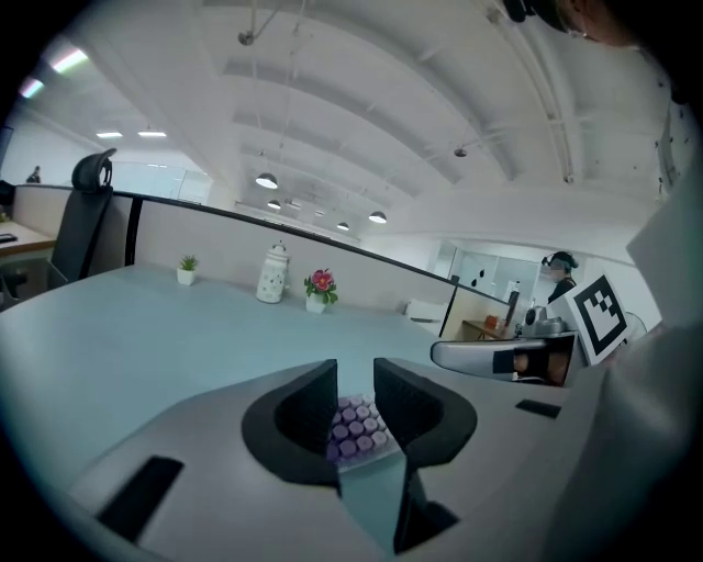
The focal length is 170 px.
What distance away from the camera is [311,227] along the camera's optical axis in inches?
233.92

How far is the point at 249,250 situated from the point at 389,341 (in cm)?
56.8

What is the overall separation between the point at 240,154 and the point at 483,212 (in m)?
6.33

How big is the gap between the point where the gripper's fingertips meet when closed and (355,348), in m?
0.30

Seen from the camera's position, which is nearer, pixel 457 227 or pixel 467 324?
pixel 467 324

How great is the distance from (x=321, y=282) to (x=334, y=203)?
5.87m

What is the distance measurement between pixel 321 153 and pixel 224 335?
15.020ft

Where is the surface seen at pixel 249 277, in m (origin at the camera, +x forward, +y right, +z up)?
(0.559, -0.375, 0.002)

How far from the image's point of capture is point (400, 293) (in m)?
0.86

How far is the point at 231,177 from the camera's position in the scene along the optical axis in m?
3.76

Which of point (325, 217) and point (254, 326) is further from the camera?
point (325, 217)

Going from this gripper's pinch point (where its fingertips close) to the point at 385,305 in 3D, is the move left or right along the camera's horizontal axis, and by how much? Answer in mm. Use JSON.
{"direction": "right", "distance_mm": 164}

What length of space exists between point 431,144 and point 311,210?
4.38m

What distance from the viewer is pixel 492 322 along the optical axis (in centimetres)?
134.6

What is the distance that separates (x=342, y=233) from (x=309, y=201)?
5.560 feet

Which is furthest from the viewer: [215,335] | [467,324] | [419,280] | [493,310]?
[493,310]

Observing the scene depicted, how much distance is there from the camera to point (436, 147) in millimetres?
2642

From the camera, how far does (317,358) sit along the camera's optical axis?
0.31 metres

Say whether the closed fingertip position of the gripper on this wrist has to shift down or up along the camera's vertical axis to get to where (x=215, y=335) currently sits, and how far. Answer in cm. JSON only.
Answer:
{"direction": "down", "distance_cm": 5.7}

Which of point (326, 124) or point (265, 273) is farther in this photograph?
point (326, 124)

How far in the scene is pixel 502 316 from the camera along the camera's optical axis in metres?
1.74

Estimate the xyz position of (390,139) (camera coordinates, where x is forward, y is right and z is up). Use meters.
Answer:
(2.790, 0.804, 2.838)

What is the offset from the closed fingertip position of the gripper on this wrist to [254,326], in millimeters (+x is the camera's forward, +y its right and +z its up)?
(228, -228, -58)

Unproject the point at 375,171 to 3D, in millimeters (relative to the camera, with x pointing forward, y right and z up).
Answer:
(3940, 629, 2810)

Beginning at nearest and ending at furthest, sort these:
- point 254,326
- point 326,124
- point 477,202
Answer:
1. point 254,326
2. point 326,124
3. point 477,202

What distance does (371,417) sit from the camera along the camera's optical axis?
0.17m

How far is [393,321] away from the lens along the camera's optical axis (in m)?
0.69
